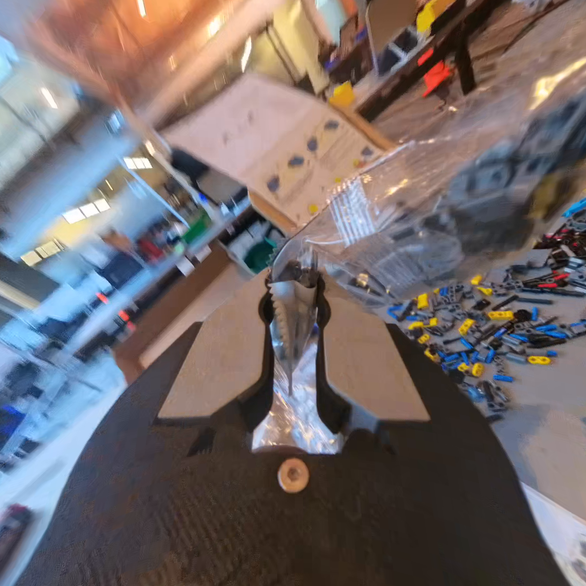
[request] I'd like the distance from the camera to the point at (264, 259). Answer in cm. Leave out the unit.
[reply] 203.8
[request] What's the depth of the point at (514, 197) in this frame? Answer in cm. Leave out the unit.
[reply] 10.4
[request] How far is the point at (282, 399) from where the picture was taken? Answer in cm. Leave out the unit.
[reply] 35.3
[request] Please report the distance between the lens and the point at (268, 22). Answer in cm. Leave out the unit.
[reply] 471.5
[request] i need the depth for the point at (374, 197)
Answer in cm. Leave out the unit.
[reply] 11.1
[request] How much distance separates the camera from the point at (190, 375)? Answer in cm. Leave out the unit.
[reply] 7.5
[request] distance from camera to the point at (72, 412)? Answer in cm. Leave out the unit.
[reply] 285.1
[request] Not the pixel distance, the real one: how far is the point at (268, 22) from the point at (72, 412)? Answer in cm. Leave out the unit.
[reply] 678.2
